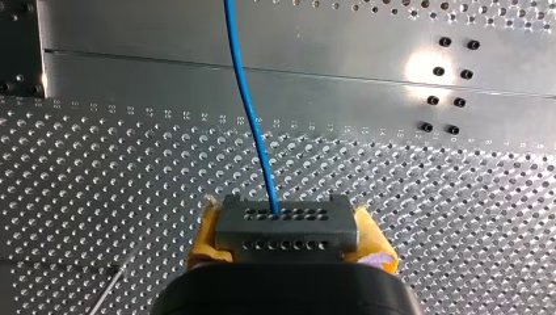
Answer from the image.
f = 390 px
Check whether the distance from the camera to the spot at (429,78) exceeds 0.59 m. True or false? false
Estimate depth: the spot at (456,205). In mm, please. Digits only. 471
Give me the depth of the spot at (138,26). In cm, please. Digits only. 40.7
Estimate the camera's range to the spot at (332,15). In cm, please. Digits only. 40.4
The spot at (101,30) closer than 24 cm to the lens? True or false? false
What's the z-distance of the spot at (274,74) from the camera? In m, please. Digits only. 0.422
